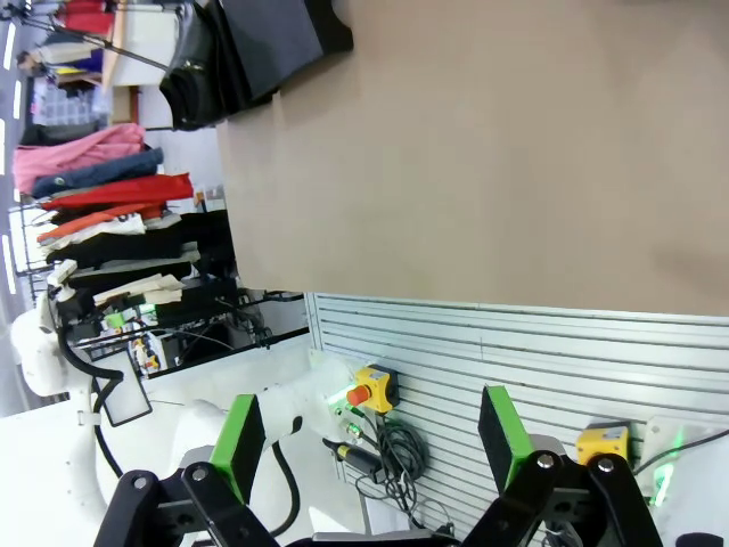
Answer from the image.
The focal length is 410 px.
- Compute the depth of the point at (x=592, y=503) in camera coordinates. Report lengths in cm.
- 9.2 centimeters.
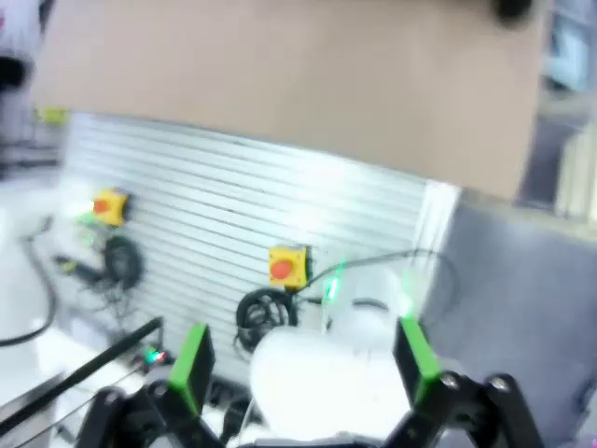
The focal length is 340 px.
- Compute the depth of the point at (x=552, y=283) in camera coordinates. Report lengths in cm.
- 125.6 centimeters.
